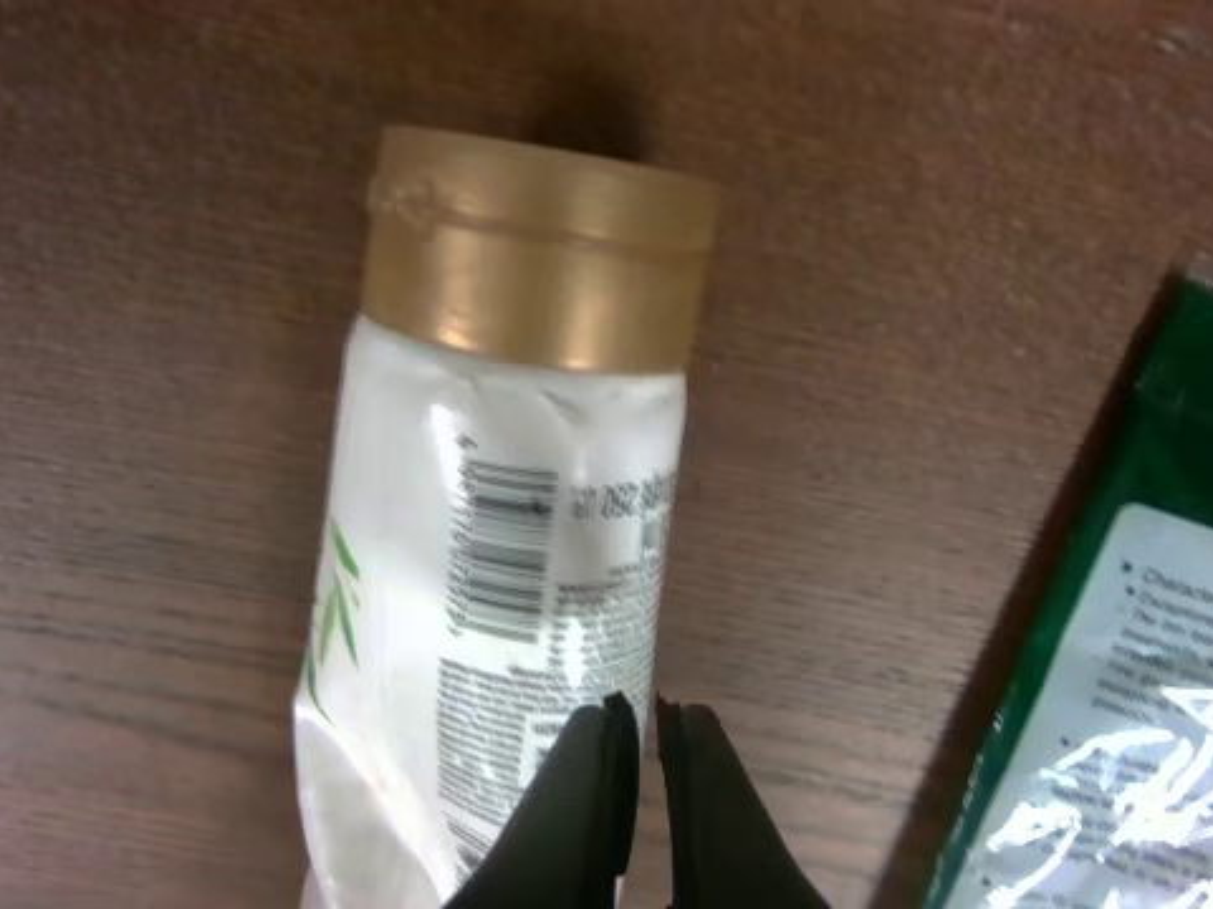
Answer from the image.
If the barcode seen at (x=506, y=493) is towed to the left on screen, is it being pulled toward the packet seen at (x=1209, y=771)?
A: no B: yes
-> A
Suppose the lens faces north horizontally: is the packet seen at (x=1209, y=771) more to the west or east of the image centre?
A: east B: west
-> A
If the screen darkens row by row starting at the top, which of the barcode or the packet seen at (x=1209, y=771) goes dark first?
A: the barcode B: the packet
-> A
